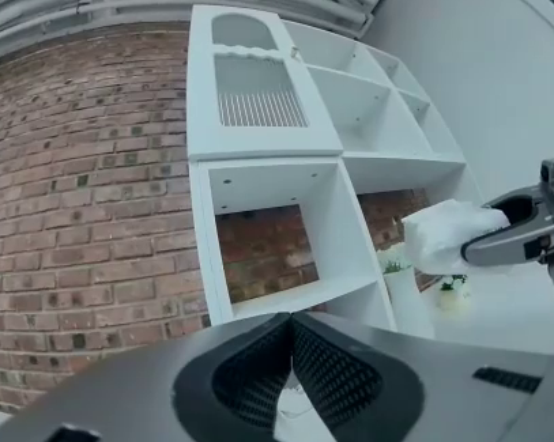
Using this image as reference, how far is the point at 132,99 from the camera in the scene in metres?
0.630

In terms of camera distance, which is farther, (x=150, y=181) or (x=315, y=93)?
(x=150, y=181)

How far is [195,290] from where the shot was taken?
0.525 meters

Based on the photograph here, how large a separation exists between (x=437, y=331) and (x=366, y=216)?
47.8 centimetres

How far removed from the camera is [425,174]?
66.6cm

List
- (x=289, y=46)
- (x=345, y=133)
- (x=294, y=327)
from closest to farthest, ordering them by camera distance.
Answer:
(x=294, y=327) < (x=289, y=46) < (x=345, y=133)

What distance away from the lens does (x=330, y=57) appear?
0.733 m

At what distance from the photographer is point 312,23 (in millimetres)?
1036

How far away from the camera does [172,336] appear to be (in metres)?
0.469

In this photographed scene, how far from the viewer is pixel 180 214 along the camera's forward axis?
574 mm

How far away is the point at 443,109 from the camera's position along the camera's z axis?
0.890m

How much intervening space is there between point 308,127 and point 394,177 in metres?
0.406

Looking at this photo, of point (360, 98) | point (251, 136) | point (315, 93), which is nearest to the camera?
point (251, 136)

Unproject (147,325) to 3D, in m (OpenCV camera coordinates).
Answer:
(-0.338, 0.274, 0.460)

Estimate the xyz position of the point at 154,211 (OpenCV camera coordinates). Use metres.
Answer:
(-0.356, -0.026, 0.553)

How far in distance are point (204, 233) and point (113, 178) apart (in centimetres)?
49.8

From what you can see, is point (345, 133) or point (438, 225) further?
point (345, 133)

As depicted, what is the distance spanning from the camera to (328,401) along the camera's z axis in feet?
0.240

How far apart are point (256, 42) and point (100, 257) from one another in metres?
0.731

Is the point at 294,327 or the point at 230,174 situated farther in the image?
the point at 230,174

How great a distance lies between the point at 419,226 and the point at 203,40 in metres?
0.607

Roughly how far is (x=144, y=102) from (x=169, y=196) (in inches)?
16.56

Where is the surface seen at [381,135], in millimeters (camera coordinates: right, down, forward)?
(406, -334, 704)
